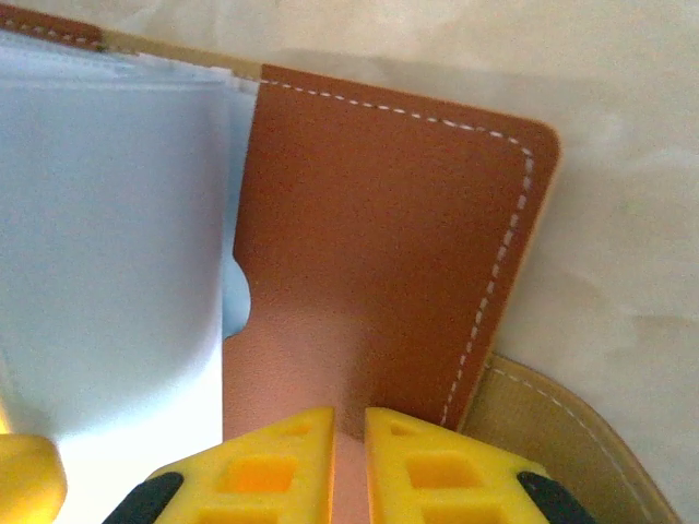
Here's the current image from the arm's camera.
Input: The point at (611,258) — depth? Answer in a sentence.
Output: In this image, the depth of the point at (611,258) is roughly 0.069 metres.
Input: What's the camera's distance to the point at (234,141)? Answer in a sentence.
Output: By my estimate, the point at (234,141) is 0.087 metres from the camera.
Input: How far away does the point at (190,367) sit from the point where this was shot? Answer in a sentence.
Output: Seen from the camera, the point at (190,367) lies at a depth of 0.092 metres.
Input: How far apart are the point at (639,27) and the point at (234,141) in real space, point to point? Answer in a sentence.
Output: The straight-line distance between the point at (639,27) and the point at (234,141) is 0.070 metres.
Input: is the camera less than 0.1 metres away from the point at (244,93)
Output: yes
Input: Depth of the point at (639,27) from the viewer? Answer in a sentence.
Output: The depth at the point at (639,27) is 0.061 metres.
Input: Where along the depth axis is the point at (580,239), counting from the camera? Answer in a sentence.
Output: Looking through the camera, the point at (580,239) is about 0.070 metres away.
